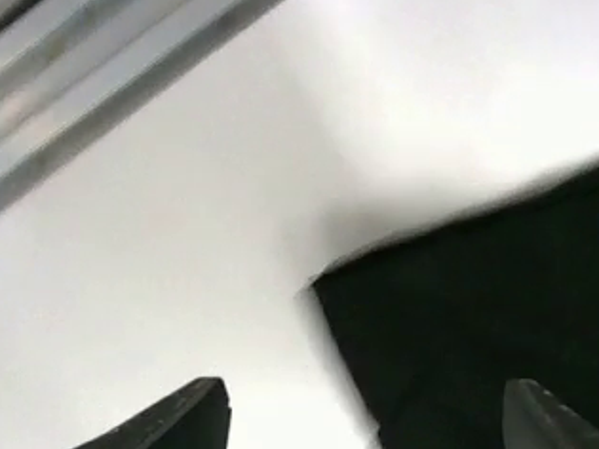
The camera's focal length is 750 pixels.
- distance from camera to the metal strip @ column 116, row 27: 10.8 inches
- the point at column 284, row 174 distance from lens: 10.0 inches
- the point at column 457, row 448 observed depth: 9.7 inches
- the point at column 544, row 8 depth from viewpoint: 9.3 inches
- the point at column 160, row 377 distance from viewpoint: 10.6 inches
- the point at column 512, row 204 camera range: 9.4 inches
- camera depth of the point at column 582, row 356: 9.3 inches
